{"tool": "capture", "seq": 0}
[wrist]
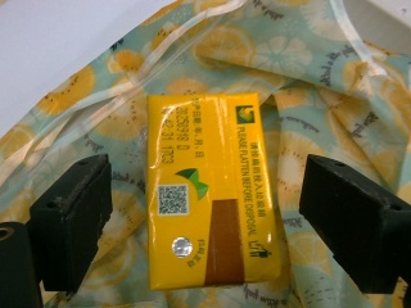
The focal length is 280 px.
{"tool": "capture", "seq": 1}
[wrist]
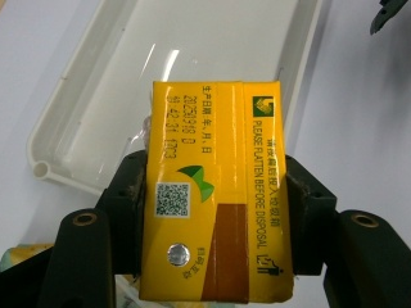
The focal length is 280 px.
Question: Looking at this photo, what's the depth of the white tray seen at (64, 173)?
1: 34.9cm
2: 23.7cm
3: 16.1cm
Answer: 2

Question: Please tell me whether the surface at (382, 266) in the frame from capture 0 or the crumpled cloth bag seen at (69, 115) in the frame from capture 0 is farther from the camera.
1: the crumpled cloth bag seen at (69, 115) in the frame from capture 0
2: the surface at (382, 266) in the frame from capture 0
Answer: 1

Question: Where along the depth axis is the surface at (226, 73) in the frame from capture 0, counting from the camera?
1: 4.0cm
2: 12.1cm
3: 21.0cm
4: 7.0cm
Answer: 3

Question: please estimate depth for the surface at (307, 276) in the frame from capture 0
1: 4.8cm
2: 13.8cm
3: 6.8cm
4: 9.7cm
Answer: 2

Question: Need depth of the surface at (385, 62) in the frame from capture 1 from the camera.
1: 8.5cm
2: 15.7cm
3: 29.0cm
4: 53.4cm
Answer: 3

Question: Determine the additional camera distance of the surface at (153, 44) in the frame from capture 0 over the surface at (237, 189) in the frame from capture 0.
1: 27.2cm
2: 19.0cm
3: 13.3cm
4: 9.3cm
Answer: 4

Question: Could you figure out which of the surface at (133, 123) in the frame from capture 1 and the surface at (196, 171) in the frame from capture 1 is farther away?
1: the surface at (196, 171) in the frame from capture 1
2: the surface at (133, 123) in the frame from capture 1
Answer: 2

